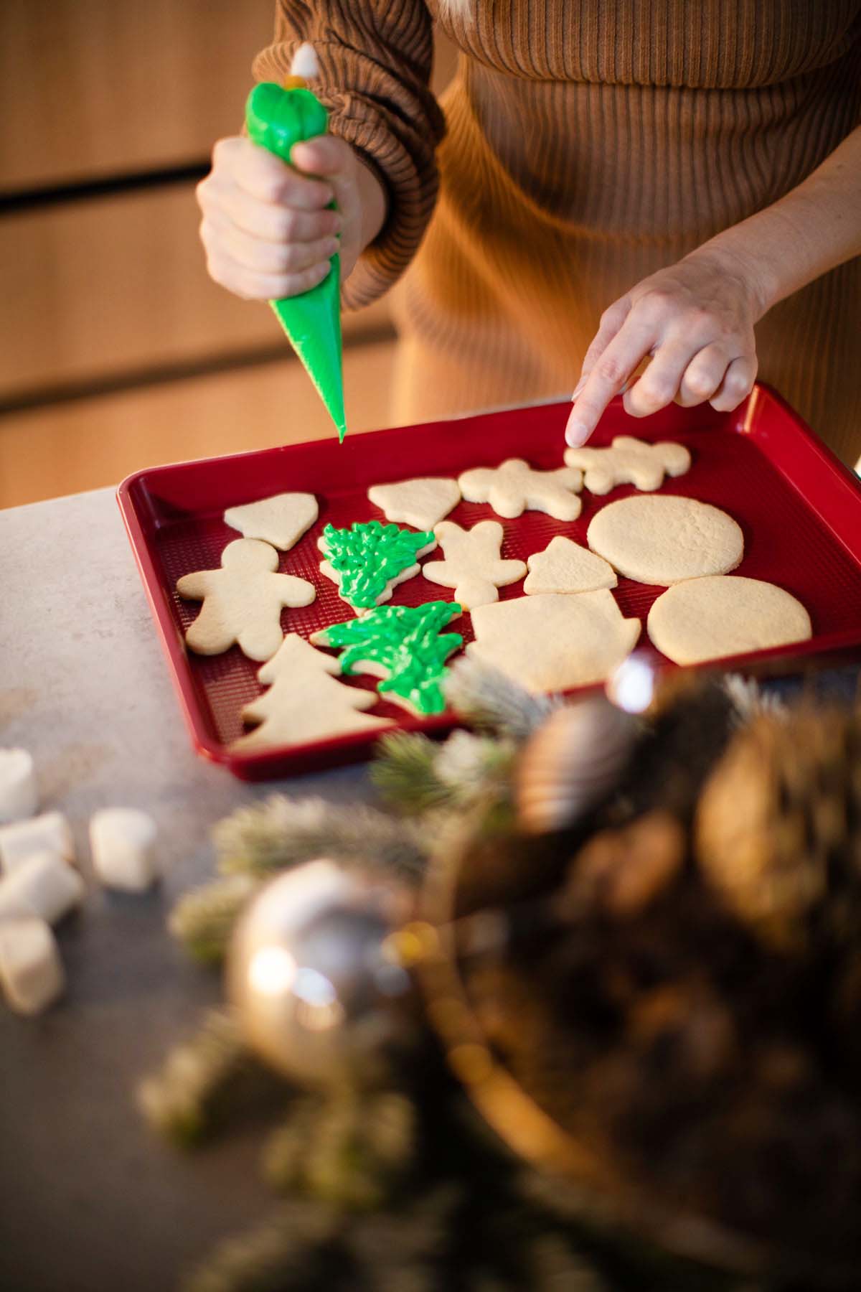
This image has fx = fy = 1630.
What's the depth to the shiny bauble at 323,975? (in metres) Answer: 0.494 metres
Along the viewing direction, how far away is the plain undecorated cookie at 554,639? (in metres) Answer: 0.725 metres
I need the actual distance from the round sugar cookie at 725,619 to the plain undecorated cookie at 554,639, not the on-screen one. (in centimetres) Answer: 7.8 centimetres
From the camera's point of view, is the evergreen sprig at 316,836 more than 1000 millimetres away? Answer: no
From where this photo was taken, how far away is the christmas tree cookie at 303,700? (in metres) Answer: 0.689 metres
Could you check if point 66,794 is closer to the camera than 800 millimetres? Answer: yes
